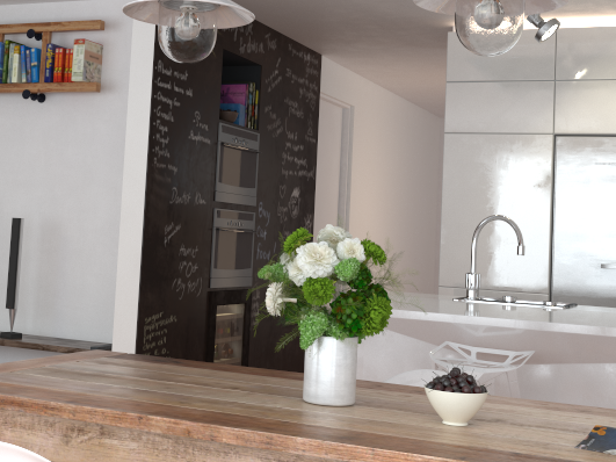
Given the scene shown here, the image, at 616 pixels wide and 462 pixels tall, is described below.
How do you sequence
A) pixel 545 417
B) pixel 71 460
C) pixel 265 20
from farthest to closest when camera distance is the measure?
pixel 265 20 → pixel 545 417 → pixel 71 460

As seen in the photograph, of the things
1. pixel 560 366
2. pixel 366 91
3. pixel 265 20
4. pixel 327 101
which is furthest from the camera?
pixel 366 91

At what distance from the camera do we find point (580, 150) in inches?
235

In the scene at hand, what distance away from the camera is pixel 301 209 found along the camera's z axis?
7283 mm

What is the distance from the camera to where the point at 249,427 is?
7.26 feet

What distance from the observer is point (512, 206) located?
609 centimetres

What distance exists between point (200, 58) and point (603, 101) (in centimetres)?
370

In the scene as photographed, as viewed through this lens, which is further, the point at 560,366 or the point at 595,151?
the point at 595,151

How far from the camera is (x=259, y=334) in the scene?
263 inches

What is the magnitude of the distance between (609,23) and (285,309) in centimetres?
414

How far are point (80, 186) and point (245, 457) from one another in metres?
4.03

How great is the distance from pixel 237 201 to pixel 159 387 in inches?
142

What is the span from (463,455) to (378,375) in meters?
2.32

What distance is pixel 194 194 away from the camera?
5742 mm

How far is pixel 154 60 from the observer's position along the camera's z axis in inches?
207

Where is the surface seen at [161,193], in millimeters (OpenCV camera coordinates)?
(-771, -198, 5391)

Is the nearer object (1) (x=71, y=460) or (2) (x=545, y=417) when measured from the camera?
(1) (x=71, y=460)

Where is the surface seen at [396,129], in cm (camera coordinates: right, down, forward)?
(80, -93, 944)

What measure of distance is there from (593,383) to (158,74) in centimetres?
261

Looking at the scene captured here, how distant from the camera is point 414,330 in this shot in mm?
4338

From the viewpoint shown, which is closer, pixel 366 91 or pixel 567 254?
pixel 567 254

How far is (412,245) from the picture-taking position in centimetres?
1011

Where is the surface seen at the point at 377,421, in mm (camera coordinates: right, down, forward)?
(155, 430, 2396)
